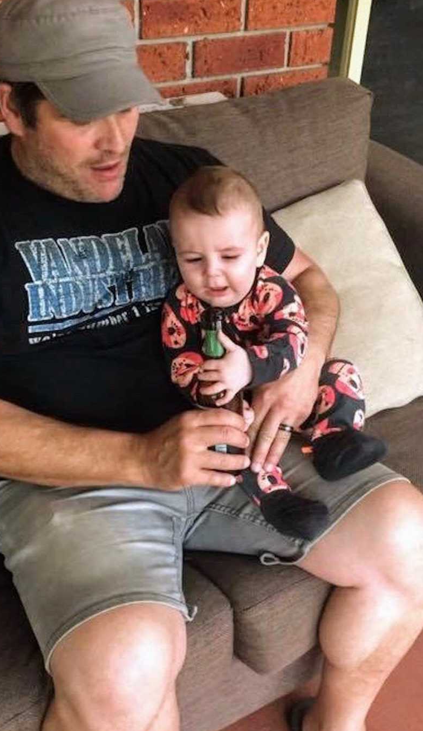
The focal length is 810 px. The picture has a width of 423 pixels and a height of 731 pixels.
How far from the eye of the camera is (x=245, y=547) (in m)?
1.38

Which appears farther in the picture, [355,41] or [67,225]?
[355,41]

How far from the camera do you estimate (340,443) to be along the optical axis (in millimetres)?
1381

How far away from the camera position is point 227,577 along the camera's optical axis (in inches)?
53.1

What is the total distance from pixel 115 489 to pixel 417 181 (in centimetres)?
123

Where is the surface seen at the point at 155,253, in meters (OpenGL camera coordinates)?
(-0.10, 0.21, -1.50)

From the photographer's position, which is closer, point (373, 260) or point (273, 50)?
point (373, 260)

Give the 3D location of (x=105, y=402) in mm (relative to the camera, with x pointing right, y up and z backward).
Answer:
(-184, -65, -1411)

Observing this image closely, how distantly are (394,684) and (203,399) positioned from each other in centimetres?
80

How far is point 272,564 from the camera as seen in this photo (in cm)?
136

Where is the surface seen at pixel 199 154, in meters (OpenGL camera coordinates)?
(-0.02, 0.42, -1.64)

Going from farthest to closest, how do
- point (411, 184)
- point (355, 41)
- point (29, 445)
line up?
1. point (355, 41)
2. point (411, 184)
3. point (29, 445)

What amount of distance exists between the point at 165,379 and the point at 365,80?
2918 mm

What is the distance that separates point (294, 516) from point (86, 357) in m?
0.45

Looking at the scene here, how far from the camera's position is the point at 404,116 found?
4265 mm

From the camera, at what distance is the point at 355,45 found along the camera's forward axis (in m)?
2.91

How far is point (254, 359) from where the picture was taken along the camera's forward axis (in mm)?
1316

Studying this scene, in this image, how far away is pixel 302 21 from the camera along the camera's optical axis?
7.71 ft

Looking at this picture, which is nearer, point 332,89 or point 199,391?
point 199,391

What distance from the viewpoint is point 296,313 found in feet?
4.69

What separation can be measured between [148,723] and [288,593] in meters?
0.32

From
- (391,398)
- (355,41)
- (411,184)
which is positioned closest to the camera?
(391,398)

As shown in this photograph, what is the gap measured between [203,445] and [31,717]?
46 centimetres
